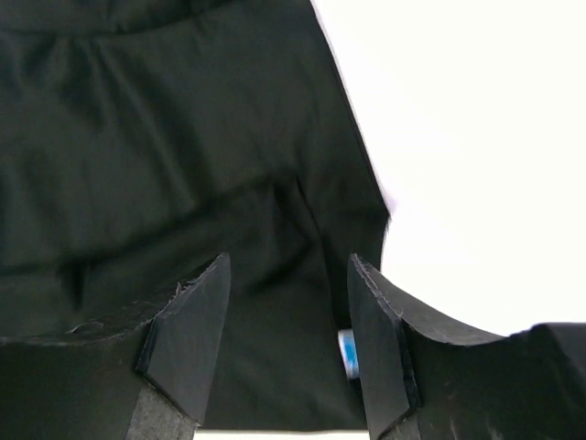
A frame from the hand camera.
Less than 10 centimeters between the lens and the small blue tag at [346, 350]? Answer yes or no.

no

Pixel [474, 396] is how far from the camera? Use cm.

It's about 4.6 centimeters away.

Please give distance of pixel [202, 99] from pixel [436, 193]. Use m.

Estimated: 0.140 meters.

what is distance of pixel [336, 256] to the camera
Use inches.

8.5 inches or so.

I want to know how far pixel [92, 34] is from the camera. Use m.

Roughly 0.201 meters from the viewpoint.

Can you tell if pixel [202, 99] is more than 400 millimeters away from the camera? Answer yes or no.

no

